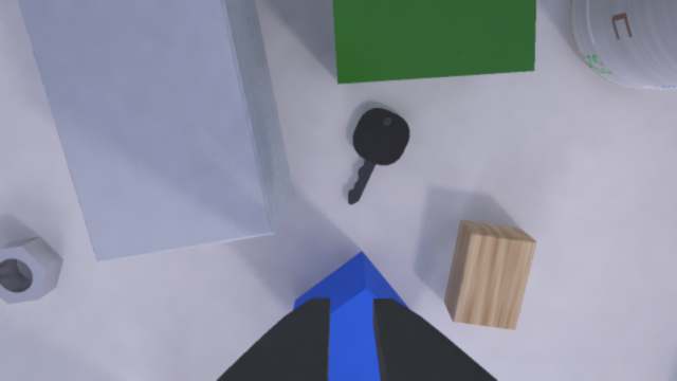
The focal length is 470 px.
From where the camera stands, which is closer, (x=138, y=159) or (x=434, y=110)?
(x=138, y=159)

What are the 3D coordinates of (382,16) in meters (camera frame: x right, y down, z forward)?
(0.013, -0.052, 0.142)

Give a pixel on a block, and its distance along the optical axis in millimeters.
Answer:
[352,318], 185 millimeters

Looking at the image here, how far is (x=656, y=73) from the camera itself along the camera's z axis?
0.533 feet

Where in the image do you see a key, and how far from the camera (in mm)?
[377,145], 207 mm

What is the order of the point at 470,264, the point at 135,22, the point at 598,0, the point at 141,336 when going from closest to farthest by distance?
the point at 135,22 < the point at 598,0 < the point at 470,264 < the point at 141,336

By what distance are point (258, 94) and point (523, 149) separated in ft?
0.39

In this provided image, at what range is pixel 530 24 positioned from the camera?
0.14 m

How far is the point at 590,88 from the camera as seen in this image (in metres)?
0.20

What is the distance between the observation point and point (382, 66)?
14.5 cm

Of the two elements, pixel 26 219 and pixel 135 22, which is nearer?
pixel 135 22

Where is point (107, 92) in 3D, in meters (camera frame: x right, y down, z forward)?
(-0.071, -0.030, 0.145)

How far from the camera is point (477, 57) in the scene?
14.4cm

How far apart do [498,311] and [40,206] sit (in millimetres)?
211

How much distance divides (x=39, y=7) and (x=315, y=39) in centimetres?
10.0

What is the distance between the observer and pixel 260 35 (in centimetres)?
19.6

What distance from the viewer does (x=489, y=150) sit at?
0.21 metres

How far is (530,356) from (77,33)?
232mm

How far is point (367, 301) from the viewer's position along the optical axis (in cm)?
18.3

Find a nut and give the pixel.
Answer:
(40,267)
